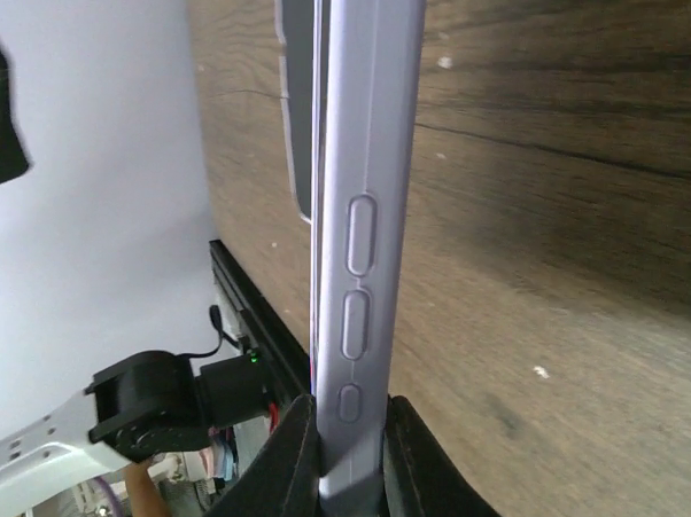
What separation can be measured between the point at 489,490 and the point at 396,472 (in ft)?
0.422

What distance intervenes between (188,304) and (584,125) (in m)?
0.689

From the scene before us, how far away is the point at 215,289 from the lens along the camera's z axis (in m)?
0.715

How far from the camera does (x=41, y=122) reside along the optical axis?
1.786ft

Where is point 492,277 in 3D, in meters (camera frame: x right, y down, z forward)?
(0.048, 0.006, 0.144)

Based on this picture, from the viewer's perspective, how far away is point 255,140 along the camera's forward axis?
1.170 ft

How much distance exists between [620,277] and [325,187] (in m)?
0.082

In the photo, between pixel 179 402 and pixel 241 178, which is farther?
pixel 241 178

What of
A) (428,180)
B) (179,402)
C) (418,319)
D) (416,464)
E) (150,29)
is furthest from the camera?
(150,29)

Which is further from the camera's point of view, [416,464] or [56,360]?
[56,360]

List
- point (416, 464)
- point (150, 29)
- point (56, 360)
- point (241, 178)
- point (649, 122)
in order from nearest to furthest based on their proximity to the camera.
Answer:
point (416, 464) < point (649, 122) < point (241, 178) < point (150, 29) < point (56, 360)

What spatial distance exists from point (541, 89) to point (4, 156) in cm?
20.2

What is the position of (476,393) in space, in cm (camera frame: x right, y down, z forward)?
(4.8, 5.0, 16.3)

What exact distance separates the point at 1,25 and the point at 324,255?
63.3 cm

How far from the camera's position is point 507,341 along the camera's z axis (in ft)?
0.470

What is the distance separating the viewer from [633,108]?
0.314 ft

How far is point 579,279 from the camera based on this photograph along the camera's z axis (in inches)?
4.55

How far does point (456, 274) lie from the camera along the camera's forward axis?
161mm

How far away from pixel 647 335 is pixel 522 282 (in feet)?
0.121

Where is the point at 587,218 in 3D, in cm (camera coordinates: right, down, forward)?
(6.0, -1.0, 11.0)

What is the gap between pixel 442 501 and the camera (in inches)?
2.10

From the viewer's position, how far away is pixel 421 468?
2.36 inches

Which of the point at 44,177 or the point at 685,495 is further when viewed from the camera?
the point at 44,177
